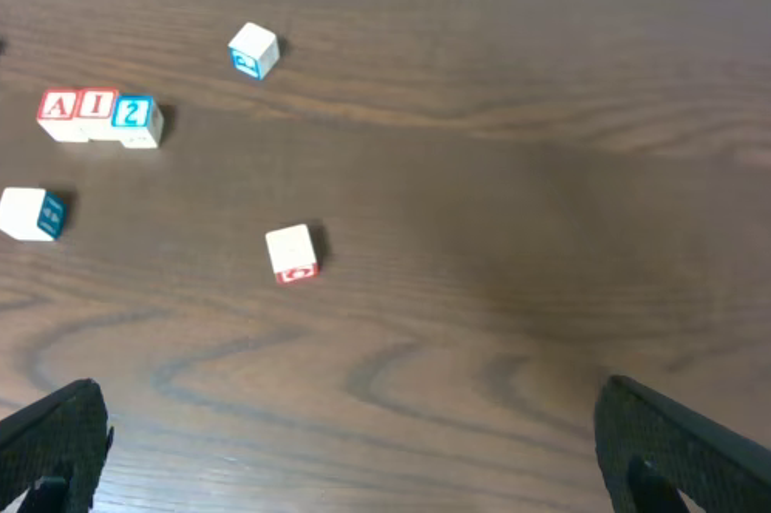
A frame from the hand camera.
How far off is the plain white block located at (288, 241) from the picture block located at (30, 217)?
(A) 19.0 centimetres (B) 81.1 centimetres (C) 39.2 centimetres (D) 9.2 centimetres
(A)
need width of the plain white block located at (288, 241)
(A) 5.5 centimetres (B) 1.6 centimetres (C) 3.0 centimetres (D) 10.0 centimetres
(C)
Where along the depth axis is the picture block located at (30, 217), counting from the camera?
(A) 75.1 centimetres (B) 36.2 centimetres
(B)
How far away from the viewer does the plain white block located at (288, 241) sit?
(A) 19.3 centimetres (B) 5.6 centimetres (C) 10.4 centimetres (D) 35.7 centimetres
(D)
